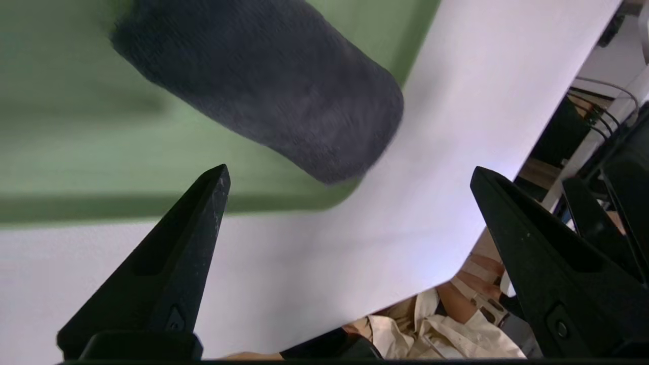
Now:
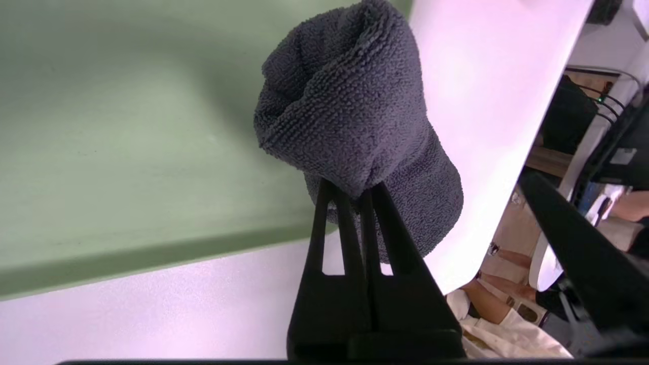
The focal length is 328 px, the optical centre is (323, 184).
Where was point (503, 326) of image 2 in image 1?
[468, 326]
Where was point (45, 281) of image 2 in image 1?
out of view
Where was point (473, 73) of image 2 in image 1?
[494, 60]
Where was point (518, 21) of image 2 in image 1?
[545, 13]
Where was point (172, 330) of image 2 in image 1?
hidden
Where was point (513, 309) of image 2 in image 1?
[479, 310]
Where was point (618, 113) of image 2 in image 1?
[613, 130]
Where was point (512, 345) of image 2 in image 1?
[475, 344]
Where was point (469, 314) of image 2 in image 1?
[437, 312]
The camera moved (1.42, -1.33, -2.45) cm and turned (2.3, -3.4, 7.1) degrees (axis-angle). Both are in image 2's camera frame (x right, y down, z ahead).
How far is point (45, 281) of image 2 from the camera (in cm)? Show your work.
Match in image 1: out of view, so can't triangulate
Estimated depth ~ 14.6 cm
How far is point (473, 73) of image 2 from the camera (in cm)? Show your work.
Match in image 1: (494, 60)
Lens distortion: small
With the camera's turn undone = (494, 60) rotated by (-2.3, 3.4, -7.1) degrees = (500, 50)
Parallax in x = 500 - 473 = 27 px
Pixels from centre = 500 - 323 = 177 px
Depth = (focal length * move right - pixels from centre * move ahead) / parallax = (328 * 1.42 - 177 * (-2.45)) / 27 = (465.76 - (-433.65)) / 27 = 899.41 / 27 = 33.3 cm
